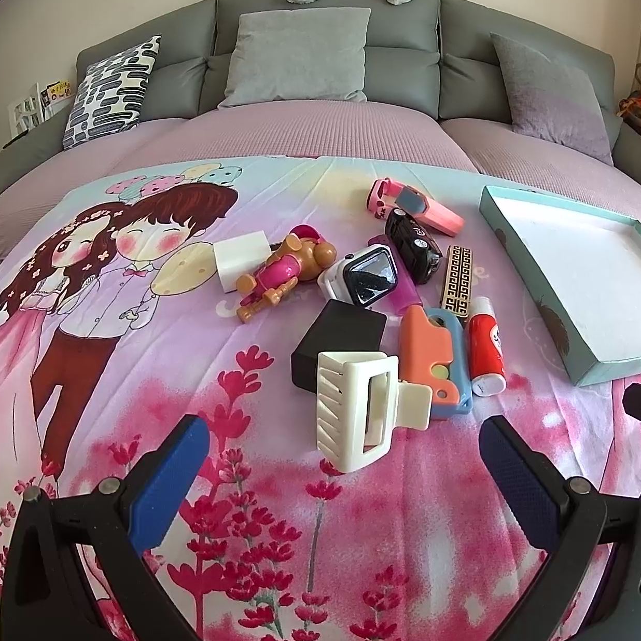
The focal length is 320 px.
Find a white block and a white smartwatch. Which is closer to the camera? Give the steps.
White block: pixel (238, 256), depth ≈ 21.8 cm
White smartwatch: pixel (362, 277), depth ≈ 19.4 cm
Depths: 19.4 < 21.8
Answer: white smartwatch
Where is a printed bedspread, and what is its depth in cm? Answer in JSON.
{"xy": [83, 350], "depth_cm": 18.3}
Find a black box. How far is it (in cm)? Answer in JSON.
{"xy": [345, 326], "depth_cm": 17.8}
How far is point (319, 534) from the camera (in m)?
0.123
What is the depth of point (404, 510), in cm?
13.3
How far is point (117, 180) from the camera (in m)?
0.376
